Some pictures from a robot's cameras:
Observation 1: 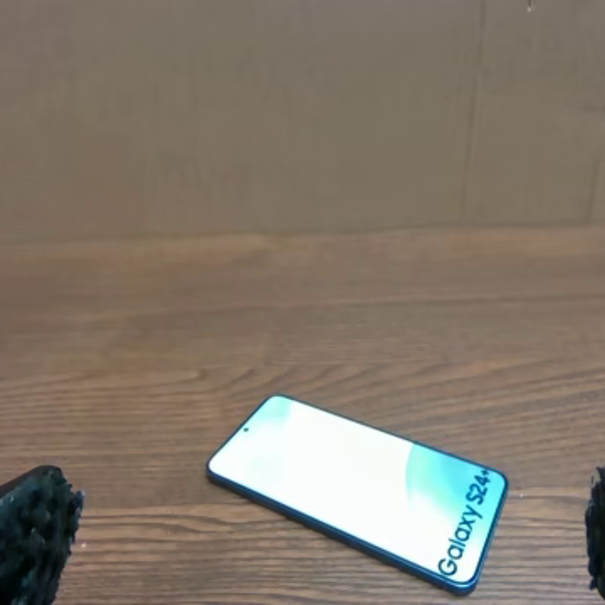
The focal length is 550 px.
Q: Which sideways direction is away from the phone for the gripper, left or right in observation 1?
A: left
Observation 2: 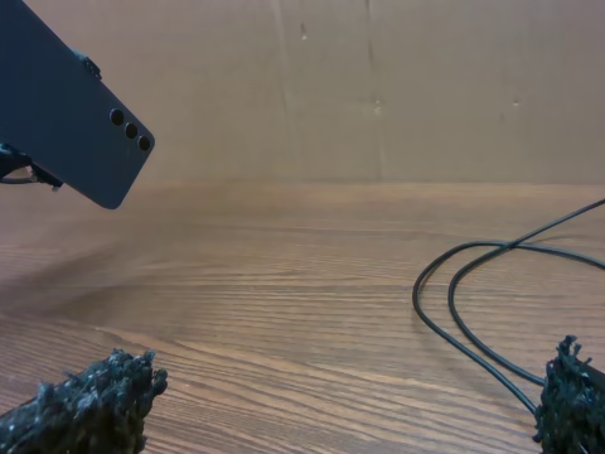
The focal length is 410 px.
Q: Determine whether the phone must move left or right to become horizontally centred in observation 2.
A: right
